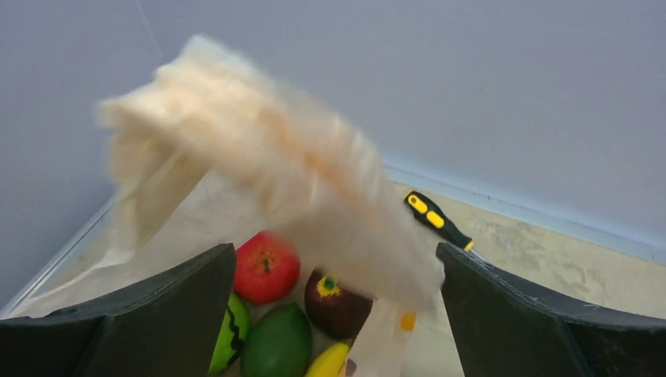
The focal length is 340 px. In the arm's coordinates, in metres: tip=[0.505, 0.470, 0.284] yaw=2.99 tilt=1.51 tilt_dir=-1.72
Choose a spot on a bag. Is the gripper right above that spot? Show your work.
Bag: at (260, 161)
Spot straight below the gripper: below the picture
Offset right in the picture ≈ -0.024 m
Offset up in the picture ≈ 0.009 m
Picture right, in the arm's axes = (cos(yaw), sin(yaw)) = (cos(2.99), sin(2.99)) = (-0.989, 0.151)
Picture up, in the arm's axes = (-sin(yaw), cos(yaw)) = (-0.151, -0.989)
Move = offset right · picture right + offset up · picture up = -0.024 · (-0.989, 0.151) + 0.009 · (-0.151, -0.989) = (0.022, -0.013) m
Goal = tip + move = (0.505, 0.470) + (0.022, -0.013) = (0.527, 0.457) m
Length of the move = √(0.022² + (-0.013)²) = 0.026 m
Lined up (within 0.02 m)? 0.026 ≥ 0.02, so no
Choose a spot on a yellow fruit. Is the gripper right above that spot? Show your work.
Yellow fruit: at (329, 361)
Spot straight below the gripper: below the picture
Offset right in the picture ≈ -0.013 m
Offset up in the picture ≈ 0.001 m
Picture right, in the arm's axes = (cos(yaw), sin(yaw)) = (cos(2.99), sin(2.99)) = (-0.989, 0.151)
Picture up, in the arm's axes = (-sin(yaw), cos(yaw)) = (-0.151, -0.989)
Move = offset right · picture right + offset up · picture up = -0.013 · (-0.989, 0.151) + 0.001 · (-0.151, -0.989) = (0.013, -0.003) m
Goal = tip + move = (0.505, 0.470) + (0.013, -0.003) = (0.518, 0.467) m
Length of the move = √(0.013² + (-0.003)²) = 0.013 m
Lined up (within 0.02 m)? 0.013 < 0.02, so yes
